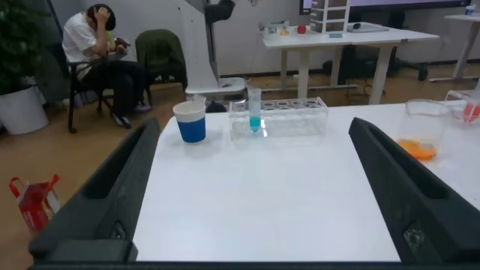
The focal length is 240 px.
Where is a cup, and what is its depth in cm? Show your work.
Location: (189, 111)
Edge pixels: (189, 101), (190, 142)
Apparent size = sqrt((190 - 189)**2 + (142 - 101)**2) = 41 px
Physical size ~ 10.2 cm
Depth = focal length * physical size / apparent size = 240 * 10.2 / 41 = 59.7 cm
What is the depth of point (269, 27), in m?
2.397
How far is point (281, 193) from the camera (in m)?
0.437
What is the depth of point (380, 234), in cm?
35.1
